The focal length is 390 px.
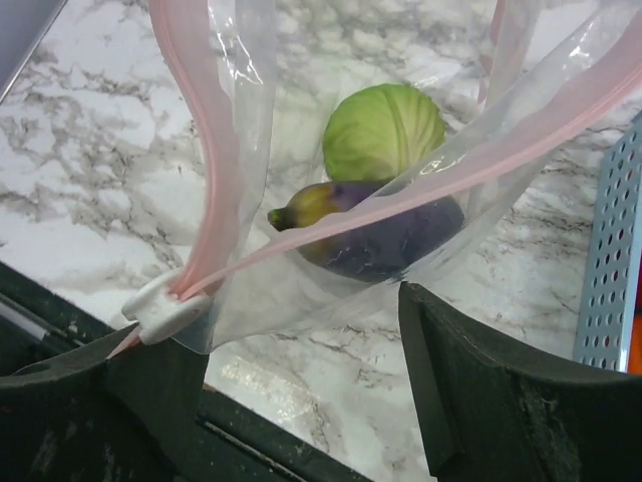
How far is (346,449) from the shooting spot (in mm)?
316

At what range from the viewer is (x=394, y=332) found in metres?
0.33

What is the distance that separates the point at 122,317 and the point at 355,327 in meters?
0.22

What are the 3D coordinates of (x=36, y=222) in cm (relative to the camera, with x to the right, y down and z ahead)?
(-30.9, -2.3, 41.7)

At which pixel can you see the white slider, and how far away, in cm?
(166, 309), 10.0 cm

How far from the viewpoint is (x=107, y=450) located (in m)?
0.07

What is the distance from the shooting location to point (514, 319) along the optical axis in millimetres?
317

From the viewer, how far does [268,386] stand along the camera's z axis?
0.34 meters

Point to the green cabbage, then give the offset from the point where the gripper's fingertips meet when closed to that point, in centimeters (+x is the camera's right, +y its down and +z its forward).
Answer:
(384, 131), offset (4.9, -10.1, 13.4)

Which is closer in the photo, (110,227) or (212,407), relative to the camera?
(212,407)

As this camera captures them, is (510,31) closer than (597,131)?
No

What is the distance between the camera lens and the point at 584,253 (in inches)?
12.57

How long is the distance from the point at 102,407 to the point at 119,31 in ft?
1.71

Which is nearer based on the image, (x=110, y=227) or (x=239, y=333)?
(x=239, y=333)

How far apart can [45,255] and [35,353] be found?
0.332ft

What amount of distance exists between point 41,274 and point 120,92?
21.4cm

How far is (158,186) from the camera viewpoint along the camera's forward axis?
0.40 m

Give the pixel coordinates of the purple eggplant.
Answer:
(386, 236)

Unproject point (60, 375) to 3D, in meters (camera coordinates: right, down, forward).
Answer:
(-0.047, 0.023, 0.069)

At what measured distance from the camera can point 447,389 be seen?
0.10m
